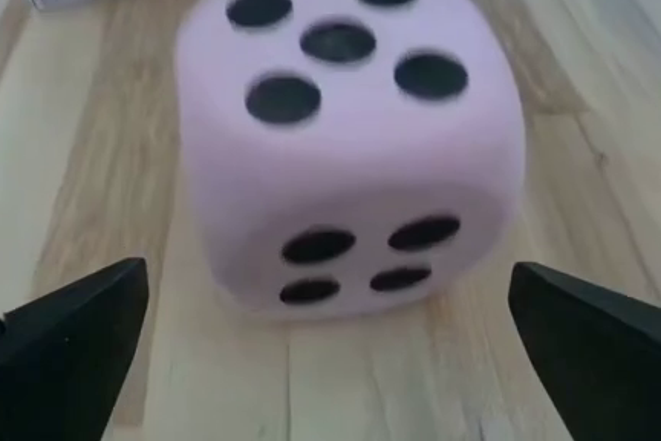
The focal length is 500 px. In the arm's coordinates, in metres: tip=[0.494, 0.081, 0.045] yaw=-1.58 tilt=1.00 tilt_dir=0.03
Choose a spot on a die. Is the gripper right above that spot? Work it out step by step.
Die: at (338, 133)
Where the gripper would land: (331, 361)
Offset right in the image ≈ 0.002 m
Offset up in the image ≈ 0.018 m
Image right, in the arm's axes = (cos(yaw), sin(yaw)) = (cos(-1.58), sin(-1.58)) = (-0.009, -1.000)
Image up, in the arm's axes = (-sin(yaw), cos(yaw)) = (1.000, -0.009)
Move = offset right × image right + offset up × image up = 0.002 × (-0.009, -1.000) + 0.018 × (1.000, -0.009) = (0.018, -0.002) m
Goal = tip + move = (0.494, 0.081) + (0.018, -0.002) = (0.512, 0.079) m
Length of the move = √(0.018² + (-0.002)²) = 0.018 m
Lined up (within 0.02 m)? 0.018 < 0.02, so yes
